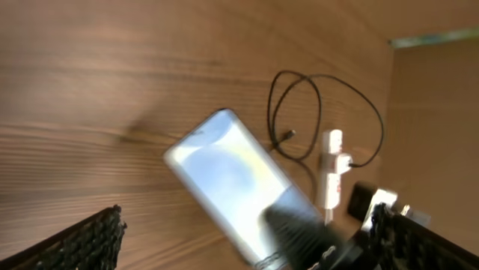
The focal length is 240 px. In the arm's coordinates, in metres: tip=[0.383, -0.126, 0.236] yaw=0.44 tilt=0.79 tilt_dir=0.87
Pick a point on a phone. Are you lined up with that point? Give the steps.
Phone: pixel (227, 169)
Spot straight below the gripper: (90, 137)
Offset right in the image ≈ 0.087 m
Offset up in the image ≈ -0.022 m
Image right, in the arm's axes = (cos(yaw), sin(yaw)) = (cos(0.44), sin(0.44)) = (0.905, 0.426)
Image up, in the arm's axes = (-sin(yaw), cos(yaw)) = (-0.426, 0.905)
Move = offset right × image right + offset up × image up = 0.087 × (0.905, 0.426) + (-0.022) × (-0.426, 0.905) = (0.088, 0.017) m
New position = tip + move = (0.383, -0.126) + (0.088, 0.017) = (0.471, -0.109) m
Distance to move = √(0.088² + 0.017²) = 0.090 m
Lined up (within 0.02 m)? 0.090 ≥ 0.02, so no
